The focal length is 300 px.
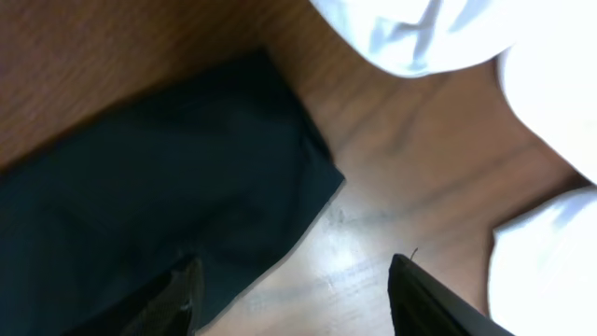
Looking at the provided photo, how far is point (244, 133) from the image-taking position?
6.07 inches

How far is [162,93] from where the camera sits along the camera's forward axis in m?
0.14

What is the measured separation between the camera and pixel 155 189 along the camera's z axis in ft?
0.52

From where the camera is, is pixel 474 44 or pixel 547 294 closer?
pixel 474 44

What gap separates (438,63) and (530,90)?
62mm

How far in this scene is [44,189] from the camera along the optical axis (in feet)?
0.50

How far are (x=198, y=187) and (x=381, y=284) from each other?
0.13 meters

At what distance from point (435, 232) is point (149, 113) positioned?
0.17 metres

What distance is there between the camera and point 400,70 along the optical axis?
140mm

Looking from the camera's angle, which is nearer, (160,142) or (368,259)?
(160,142)

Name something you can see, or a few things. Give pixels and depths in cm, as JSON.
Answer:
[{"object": "cuff", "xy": [187, 187], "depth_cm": 15.9}]

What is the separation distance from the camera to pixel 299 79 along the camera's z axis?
149 millimetres

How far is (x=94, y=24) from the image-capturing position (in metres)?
0.13

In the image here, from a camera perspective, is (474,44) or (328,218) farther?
(328,218)

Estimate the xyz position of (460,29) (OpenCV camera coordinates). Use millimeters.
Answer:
(69, -58, 126)

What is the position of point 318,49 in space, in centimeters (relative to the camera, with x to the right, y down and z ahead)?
(1.1, -5.7, 14.6)

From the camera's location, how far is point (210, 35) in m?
0.14

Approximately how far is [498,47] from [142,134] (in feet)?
0.58
